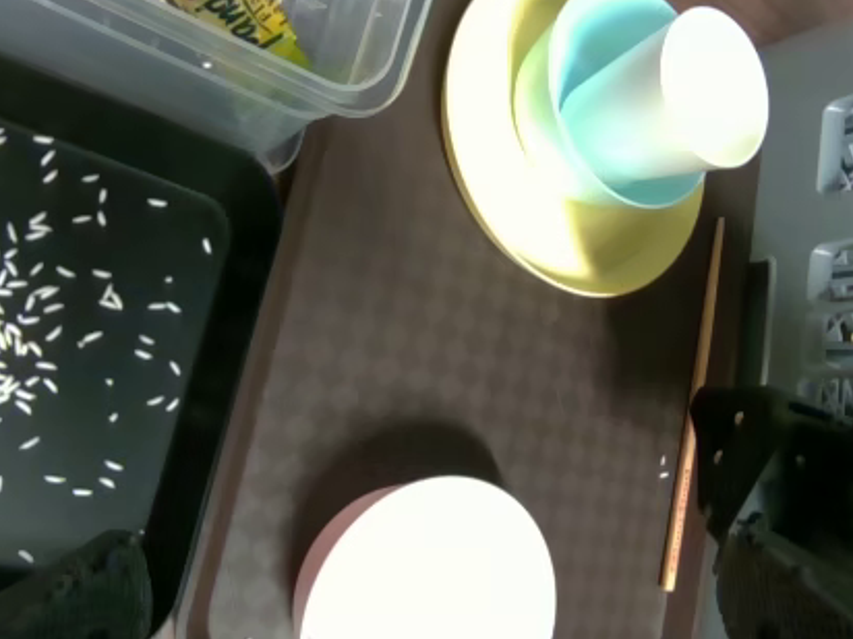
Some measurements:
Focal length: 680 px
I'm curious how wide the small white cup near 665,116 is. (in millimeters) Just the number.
68
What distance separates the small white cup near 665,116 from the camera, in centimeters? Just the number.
29.9
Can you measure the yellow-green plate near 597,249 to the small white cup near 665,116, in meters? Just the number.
0.099
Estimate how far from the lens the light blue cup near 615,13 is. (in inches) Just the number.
14.0
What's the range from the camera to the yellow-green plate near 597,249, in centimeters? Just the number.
38.4
